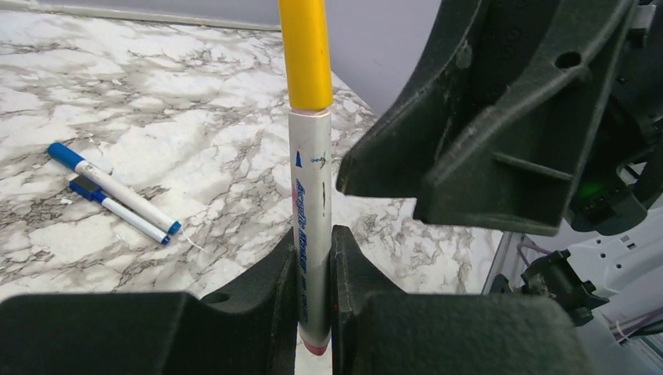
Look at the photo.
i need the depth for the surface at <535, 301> approx. 0.034 meters
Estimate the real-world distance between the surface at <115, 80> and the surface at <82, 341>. approx. 0.515 meters
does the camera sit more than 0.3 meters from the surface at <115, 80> yes
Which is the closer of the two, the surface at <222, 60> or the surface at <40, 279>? the surface at <40, 279>
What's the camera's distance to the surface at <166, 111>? approx. 0.453 meters
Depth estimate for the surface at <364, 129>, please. approx. 0.721 meters
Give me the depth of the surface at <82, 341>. approx. 0.031 meters
